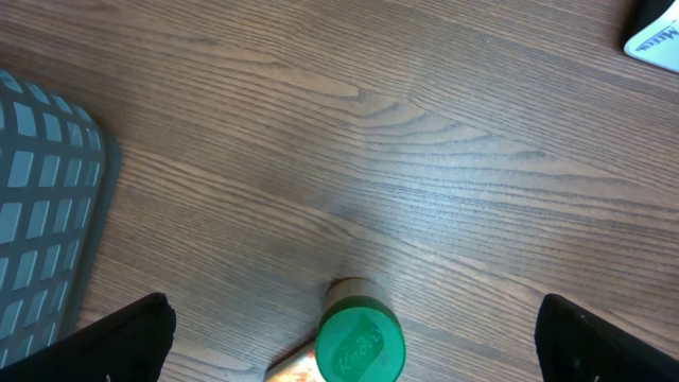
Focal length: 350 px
**pointing at the green-lidded can at (359, 340): required horizontal and vertical move
a) right by 0.01 m, up by 0.13 m
b) right by 0.01 m, down by 0.13 m**
b

**Robot self-check: advance 0.2 m in gripper direction; still short of the green-lidded can at (359, 340)?
a) No
b) Yes**
a

